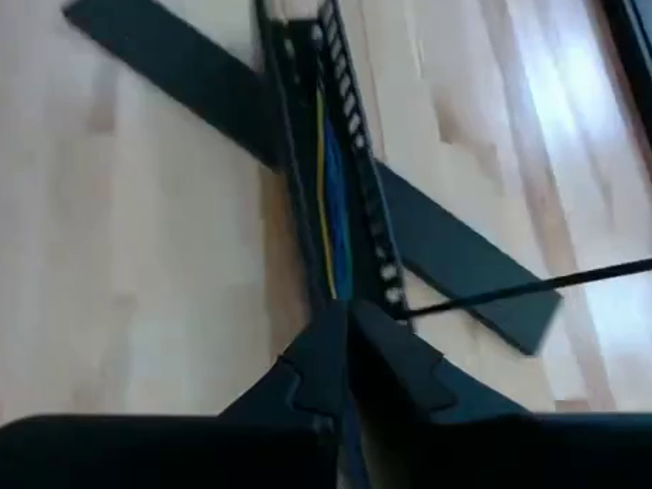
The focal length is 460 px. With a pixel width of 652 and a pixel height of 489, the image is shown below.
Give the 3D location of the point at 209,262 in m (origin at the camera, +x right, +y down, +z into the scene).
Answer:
(-0.072, 0.011, 0.280)

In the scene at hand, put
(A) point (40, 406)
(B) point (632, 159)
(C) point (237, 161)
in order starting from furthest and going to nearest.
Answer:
(B) point (632, 159) > (C) point (237, 161) > (A) point (40, 406)

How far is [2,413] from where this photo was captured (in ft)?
0.76

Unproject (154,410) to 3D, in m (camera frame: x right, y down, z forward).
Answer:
(-0.095, 0.092, 0.249)

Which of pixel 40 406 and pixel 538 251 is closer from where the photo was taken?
pixel 40 406

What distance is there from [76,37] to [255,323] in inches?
9.00

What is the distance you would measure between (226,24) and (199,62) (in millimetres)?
41

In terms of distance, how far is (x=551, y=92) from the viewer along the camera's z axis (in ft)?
1.25

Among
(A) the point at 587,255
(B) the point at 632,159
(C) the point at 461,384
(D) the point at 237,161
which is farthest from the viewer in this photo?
(B) the point at 632,159

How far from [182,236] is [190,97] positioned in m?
0.10

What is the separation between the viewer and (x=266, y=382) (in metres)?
0.07

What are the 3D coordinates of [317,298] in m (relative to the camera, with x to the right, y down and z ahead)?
(-0.005, 0.032, 0.277)

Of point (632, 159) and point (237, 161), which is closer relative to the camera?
point (237, 161)

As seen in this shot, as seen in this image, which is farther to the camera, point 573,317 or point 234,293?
point 573,317

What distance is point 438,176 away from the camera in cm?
33.4

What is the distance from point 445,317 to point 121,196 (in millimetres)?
220

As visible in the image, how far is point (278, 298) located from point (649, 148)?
33.7 cm

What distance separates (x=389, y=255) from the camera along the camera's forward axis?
27.9 centimetres

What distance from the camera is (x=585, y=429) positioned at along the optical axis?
0.04 meters

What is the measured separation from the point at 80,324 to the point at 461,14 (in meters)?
0.37

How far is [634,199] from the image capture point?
36.6cm

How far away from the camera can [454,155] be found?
34.3 centimetres

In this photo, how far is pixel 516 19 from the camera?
398mm
